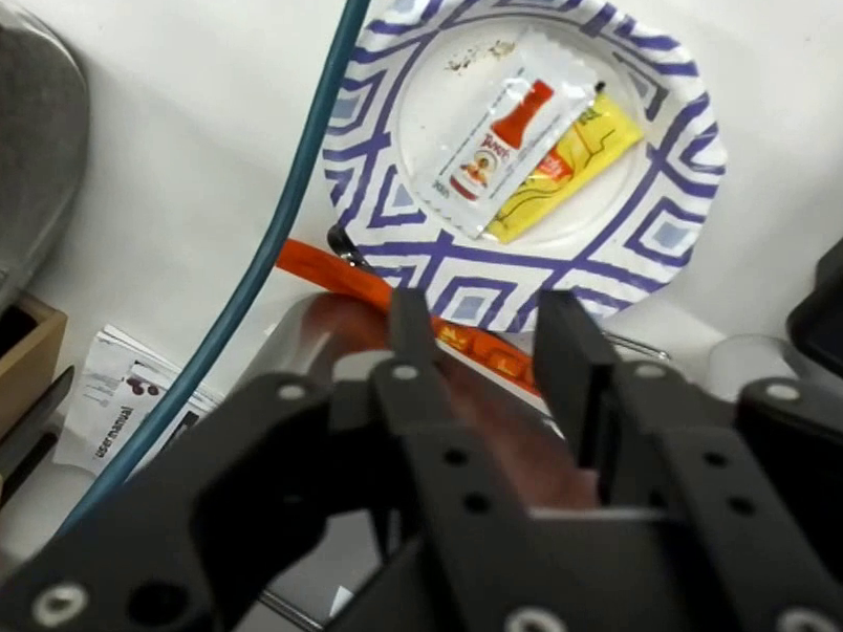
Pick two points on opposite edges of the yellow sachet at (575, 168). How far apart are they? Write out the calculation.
Real span ≈ 7.2 cm
Endpoints: (514, 240), (623, 112)
Apparent span = √((623 - 514)² + (240 - 112)²) = 168 px
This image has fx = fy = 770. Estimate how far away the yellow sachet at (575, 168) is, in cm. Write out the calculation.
Depth = focal length × real span / apparent span = 770 × 7.2 / 168 = 33.0 cm
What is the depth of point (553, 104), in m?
0.304
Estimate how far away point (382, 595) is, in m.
0.084
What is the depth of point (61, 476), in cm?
54.1
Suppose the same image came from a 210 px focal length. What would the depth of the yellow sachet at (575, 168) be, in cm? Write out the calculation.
Depth = focal length × real span / apparent span = 210 × 7.2 / 168 = 9.0 cm
